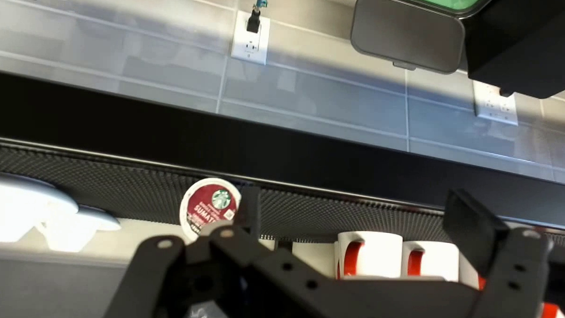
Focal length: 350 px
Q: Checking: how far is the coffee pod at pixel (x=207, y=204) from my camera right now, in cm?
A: 25.7 cm from the camera.
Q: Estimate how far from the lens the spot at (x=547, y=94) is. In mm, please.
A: It's about 701 mm away.
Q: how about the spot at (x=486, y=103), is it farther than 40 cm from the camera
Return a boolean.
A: true
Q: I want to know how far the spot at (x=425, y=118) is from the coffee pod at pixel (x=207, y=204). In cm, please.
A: They're about 64.7 cm apart.
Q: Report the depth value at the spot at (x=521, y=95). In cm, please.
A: I'd estimate 87.5 cm.
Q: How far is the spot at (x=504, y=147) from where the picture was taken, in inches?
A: About 32.1 in.
